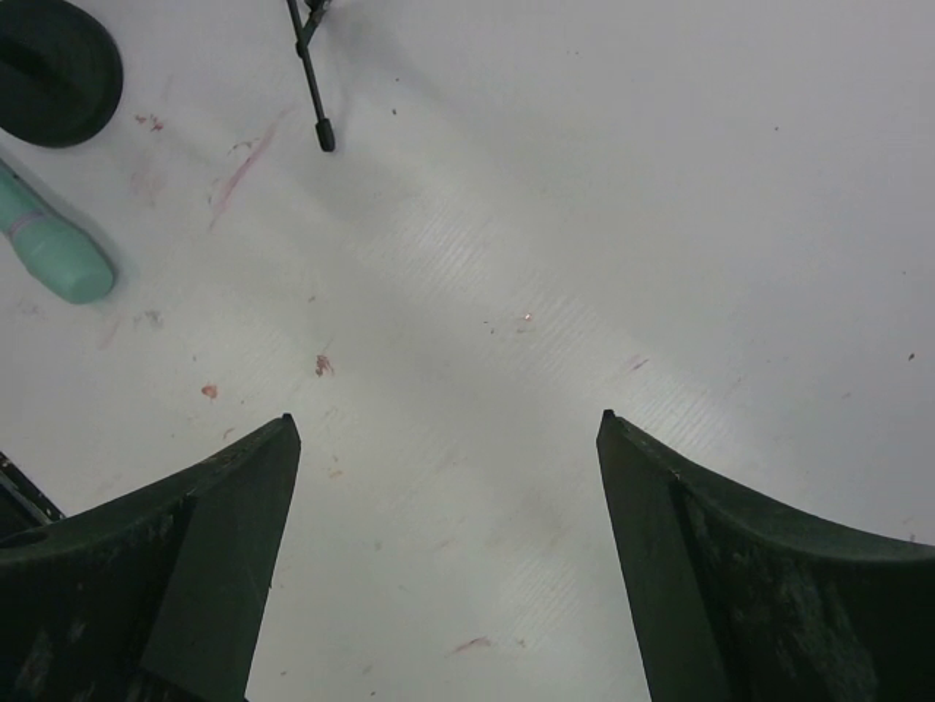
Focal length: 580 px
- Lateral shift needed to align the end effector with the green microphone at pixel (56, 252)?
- The arm's lateral step to align the jaws with the green microphone at pixel (56, 252) is 0.292 meters left.
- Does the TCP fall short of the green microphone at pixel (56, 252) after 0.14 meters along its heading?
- yep
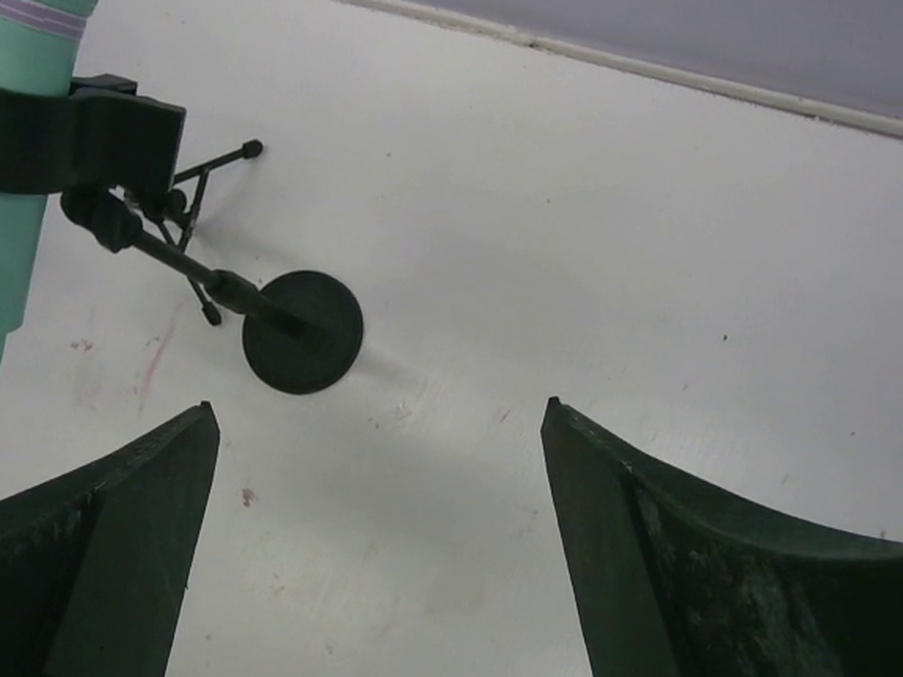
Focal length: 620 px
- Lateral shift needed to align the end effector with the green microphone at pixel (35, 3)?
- The arm's lateral step to align the jaws with the green microphone at pixel (35, 3) is 0.123 meters left.
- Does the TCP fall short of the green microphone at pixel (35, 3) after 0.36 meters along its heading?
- nope
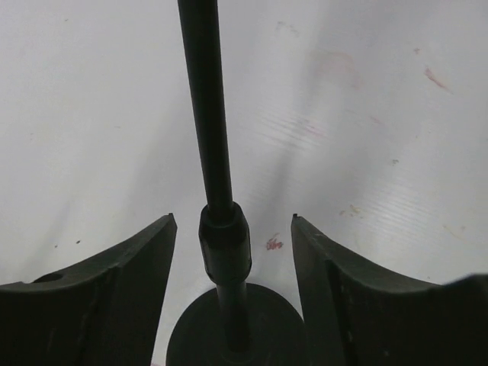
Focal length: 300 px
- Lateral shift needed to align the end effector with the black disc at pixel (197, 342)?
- The arm's lateral step to align the jaws with the black disc at pixel (197, 342) is 0.033 meters left.
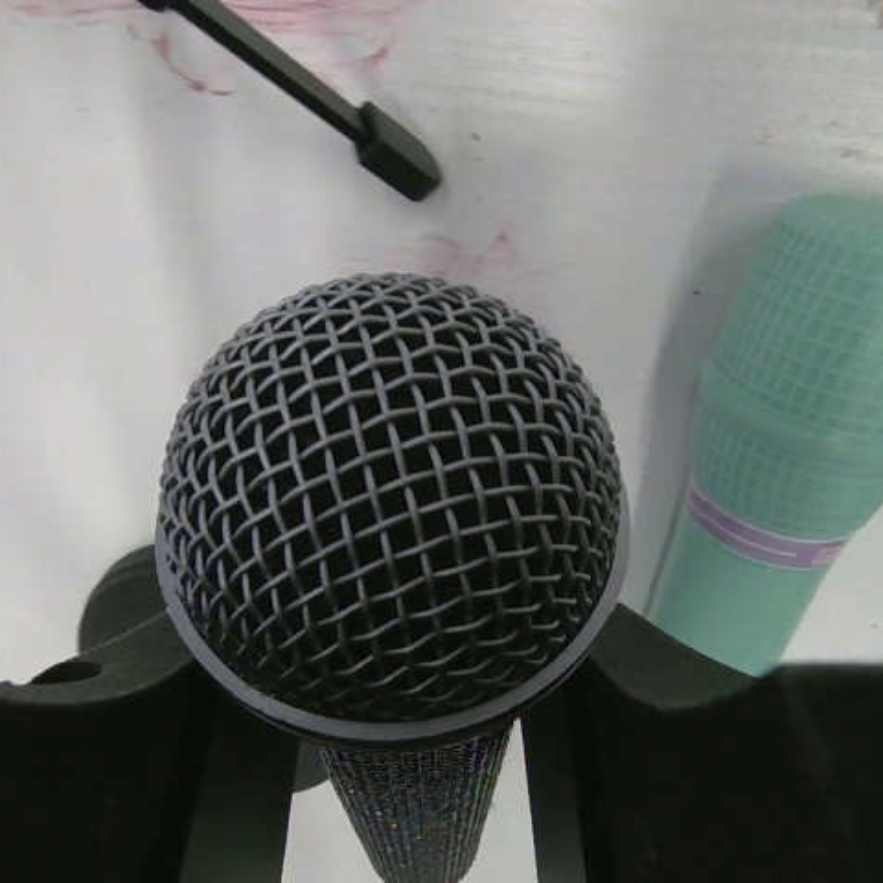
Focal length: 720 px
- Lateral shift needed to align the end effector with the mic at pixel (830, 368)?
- The arm's lateral step to align the jaws with the mic at pixel (830, 368) is 0.075 meters right.
